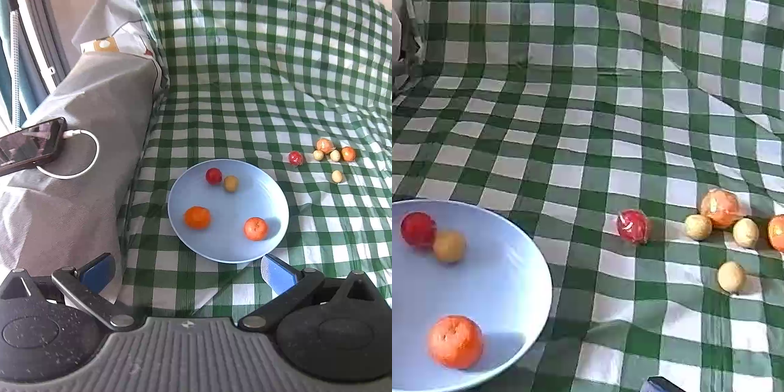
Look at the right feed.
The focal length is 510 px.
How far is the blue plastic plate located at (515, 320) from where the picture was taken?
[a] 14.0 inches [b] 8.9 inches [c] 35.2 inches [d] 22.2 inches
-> a
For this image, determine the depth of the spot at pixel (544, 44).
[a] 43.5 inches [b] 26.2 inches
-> b
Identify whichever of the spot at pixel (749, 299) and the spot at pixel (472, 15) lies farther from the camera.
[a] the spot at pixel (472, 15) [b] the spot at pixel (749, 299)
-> a
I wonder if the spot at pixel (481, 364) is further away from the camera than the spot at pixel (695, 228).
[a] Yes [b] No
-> b
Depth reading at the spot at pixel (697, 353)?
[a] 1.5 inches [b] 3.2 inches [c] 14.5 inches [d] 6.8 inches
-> c
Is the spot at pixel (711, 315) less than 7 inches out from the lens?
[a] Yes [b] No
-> b
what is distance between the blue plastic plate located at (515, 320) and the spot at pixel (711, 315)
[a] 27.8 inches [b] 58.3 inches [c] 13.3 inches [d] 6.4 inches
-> d
